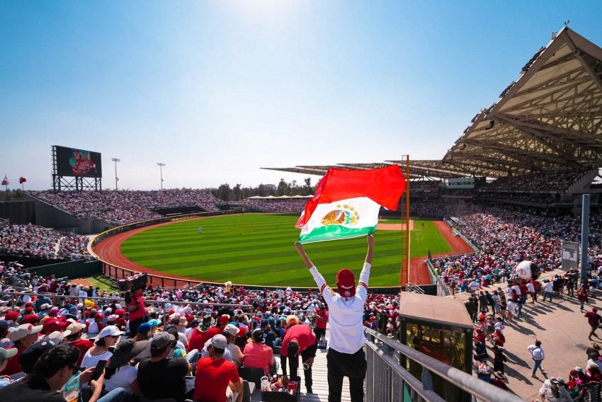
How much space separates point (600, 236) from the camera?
21.8 meters

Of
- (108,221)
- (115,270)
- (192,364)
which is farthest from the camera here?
(108,221)

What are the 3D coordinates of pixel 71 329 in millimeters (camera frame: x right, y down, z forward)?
(-3676, 2056, 4836)

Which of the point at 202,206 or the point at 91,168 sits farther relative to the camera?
the point at 202,206

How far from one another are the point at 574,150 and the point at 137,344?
139 feet

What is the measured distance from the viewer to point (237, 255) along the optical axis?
93.6ft

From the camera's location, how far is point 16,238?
27.1 m

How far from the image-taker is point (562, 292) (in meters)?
13.9

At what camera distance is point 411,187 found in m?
75.0

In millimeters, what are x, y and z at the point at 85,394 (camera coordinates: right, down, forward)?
(-2651, 2381, 3717)

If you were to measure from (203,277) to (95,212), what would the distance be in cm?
3571

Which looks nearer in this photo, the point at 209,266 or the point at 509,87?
the point at 509,87

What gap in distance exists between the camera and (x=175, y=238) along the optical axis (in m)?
38.1

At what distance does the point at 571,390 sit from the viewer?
6.62m

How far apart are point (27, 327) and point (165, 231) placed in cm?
4178

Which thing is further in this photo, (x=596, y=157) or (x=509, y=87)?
(x=596, y=157)

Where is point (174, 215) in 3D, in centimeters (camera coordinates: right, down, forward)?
(-2528, 290, 6047)

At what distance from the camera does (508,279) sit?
16562 mm

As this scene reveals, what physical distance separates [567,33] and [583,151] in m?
25.4

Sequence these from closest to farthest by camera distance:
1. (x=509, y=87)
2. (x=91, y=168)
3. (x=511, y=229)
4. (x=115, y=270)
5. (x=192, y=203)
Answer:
(x=509, y=87)
(x=115, y=270)
(x=511, y=229)
(x=91, y=168)
(x=192, y=203)

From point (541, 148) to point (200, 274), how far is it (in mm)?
40632

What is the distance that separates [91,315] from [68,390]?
7063mm

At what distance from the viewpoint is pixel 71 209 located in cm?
4569
